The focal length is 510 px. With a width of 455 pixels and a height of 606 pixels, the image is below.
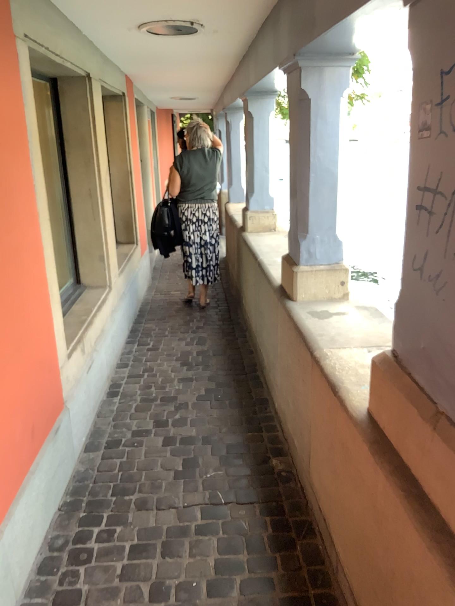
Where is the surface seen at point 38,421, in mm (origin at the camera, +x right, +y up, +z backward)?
(-721, -479, -1946)

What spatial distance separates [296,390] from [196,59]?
9.48 ft

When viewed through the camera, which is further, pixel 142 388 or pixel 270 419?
pixel 142 388

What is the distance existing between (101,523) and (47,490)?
25 cm

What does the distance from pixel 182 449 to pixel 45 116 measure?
223cm

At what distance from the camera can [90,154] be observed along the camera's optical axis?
3.29 m

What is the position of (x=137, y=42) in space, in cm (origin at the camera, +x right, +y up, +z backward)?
(-58, 165, -331)

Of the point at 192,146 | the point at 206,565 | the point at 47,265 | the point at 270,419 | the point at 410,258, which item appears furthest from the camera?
the point at 192,146

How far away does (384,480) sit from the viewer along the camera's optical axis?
1262 millimetres

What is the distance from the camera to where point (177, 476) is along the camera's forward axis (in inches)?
90.8

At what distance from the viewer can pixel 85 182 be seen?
3314mm

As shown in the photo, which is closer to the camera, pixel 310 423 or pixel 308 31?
pixel 308 31

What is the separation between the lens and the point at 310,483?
2.08 metres

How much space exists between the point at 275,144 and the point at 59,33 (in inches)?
83.2

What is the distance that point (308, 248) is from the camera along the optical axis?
2451mm

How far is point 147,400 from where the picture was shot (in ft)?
9.81

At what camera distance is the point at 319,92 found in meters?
2.26

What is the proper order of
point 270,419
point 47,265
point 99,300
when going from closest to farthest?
point 47,265, point 270,419, point 99,300

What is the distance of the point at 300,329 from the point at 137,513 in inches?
39.9

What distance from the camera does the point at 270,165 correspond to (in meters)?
4.35

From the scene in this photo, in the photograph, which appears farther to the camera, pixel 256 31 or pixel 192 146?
pixel 192 146

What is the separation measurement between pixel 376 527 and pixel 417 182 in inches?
34.7

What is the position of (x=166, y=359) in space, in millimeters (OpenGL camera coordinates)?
(-423, -443, -3547)
